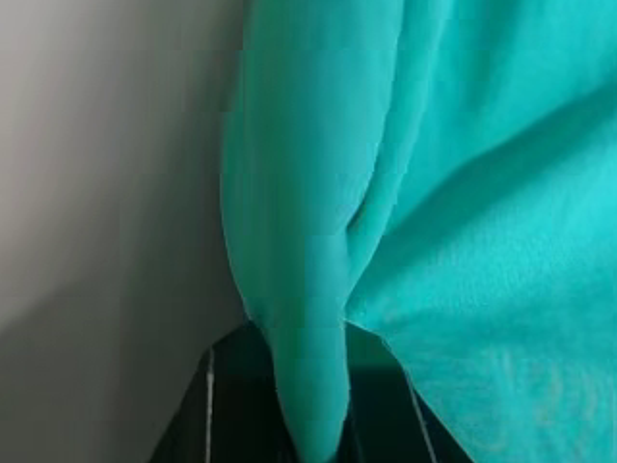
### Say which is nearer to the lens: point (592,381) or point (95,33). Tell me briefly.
Point (95,33).

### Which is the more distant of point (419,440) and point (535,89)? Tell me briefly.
My answer is point (535,89).

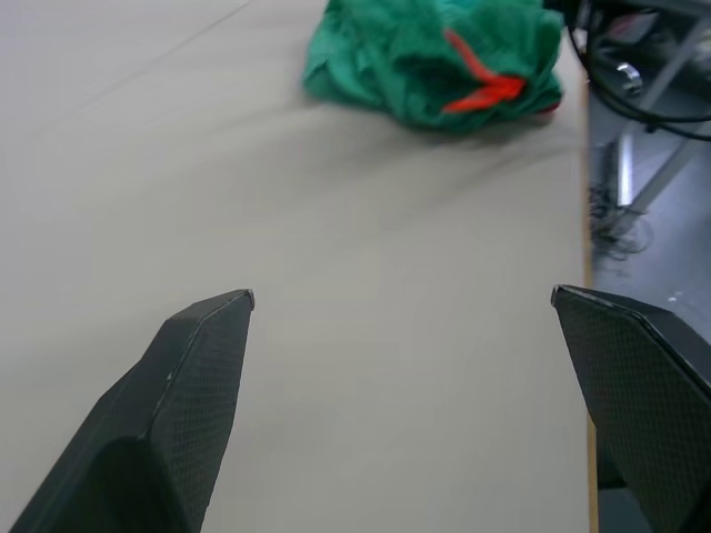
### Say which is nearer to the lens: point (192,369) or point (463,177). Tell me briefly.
Point (192,369).

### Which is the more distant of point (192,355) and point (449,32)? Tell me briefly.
My answer is point (449,32).

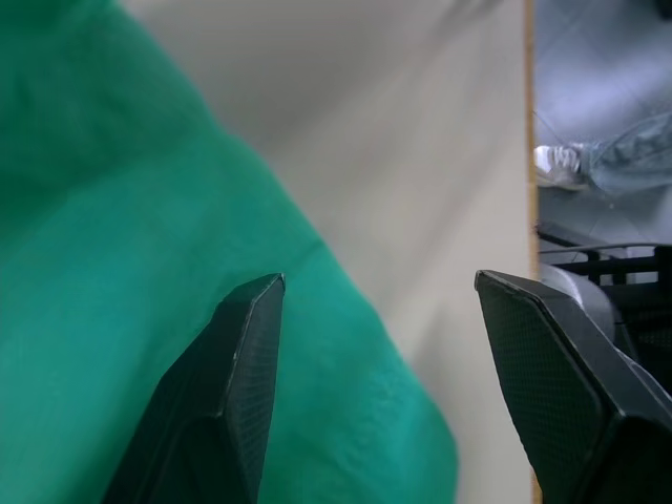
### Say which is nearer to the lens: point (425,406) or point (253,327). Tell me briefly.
Point (253,327).

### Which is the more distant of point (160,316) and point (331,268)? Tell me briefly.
My answer is point (331,268).

